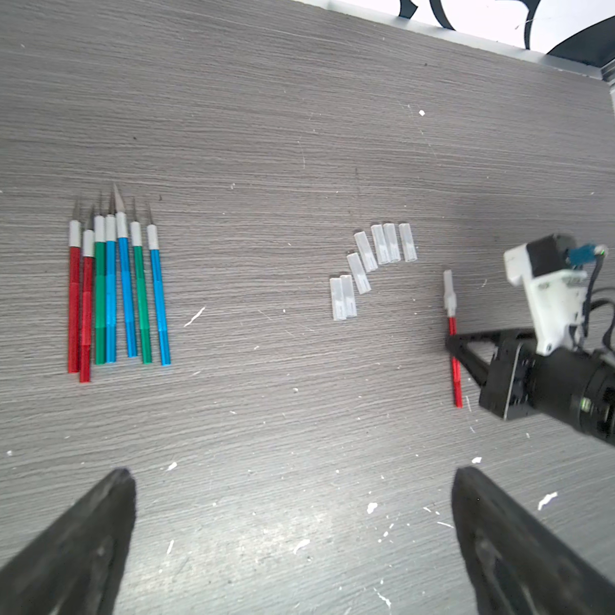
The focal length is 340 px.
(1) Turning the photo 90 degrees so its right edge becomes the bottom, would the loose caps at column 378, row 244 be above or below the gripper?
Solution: below
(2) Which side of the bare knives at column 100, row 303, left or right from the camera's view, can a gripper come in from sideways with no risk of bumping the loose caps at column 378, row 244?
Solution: left
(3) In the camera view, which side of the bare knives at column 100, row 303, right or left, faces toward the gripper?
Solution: right
